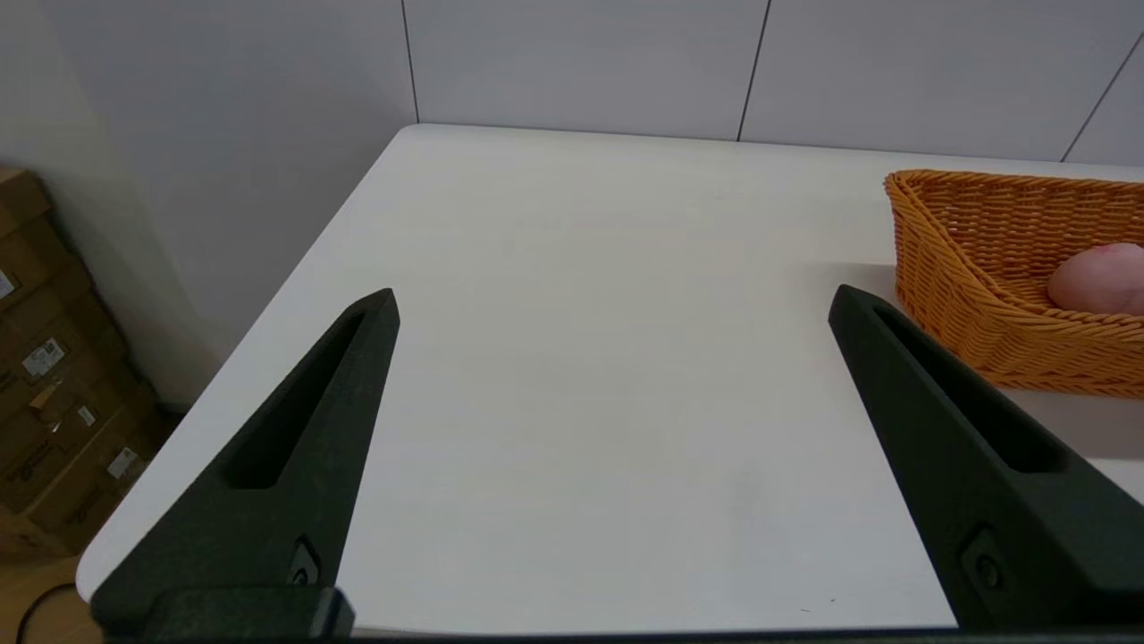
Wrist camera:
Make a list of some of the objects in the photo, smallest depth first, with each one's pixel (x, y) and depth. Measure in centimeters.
- pink object: [1109, 278]; 41.9 cm
- brown wicker basket: [978, 254]; 48.4 cm
- brown cardboard box: [22, 199]; 84.6 cm
- brown cardboard box: [31, 254]; 87.3 cm
- brown cardboard box: [27, 317]; 88.0 cm
- brown cardboard box: [38, 441]; 92.6 cm
- brown cardboard box: [85, 326]; 98.4 cm
- brown cardboard box: [62, 521]; 98.6 cm

